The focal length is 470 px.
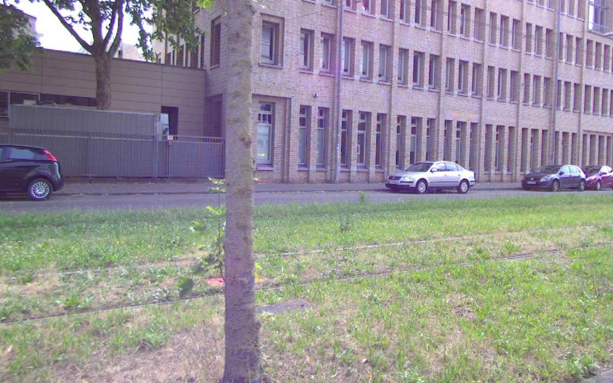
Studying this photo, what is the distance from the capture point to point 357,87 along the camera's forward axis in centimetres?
2397

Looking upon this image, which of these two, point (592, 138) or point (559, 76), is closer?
point (559, 76)

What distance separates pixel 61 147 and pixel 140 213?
31.3 ft

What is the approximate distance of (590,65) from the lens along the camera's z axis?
117 ft

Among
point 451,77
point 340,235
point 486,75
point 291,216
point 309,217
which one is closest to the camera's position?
point 340,235

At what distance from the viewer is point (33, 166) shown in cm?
1237

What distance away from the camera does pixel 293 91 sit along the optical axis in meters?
21.8

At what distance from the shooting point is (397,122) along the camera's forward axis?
2619 centimetres

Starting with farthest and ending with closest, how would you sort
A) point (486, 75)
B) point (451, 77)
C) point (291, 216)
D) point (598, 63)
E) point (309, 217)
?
point (598, 63) > point (486, 75) > point (451, 77) > point (291, 216) > point (309, 217)

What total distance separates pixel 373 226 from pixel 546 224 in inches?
158

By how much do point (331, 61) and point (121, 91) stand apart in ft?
32.9

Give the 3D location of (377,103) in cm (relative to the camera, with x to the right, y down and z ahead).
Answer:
(376, -454, 2487)

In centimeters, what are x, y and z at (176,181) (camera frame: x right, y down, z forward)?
(-523, -41, 1872)

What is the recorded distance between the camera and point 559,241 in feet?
27.9

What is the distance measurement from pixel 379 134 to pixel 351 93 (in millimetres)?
3011

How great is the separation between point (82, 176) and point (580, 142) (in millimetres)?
35132

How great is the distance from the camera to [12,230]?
7.32 metres

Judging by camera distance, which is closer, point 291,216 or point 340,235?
point 340,235

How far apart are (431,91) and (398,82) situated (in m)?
2.65

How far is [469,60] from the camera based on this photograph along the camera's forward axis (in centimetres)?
2904

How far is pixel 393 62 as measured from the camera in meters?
25.0

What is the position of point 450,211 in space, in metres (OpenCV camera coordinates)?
(3.44, 0.45, 11.36)

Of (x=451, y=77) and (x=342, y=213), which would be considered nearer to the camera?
(x=342, y=213)
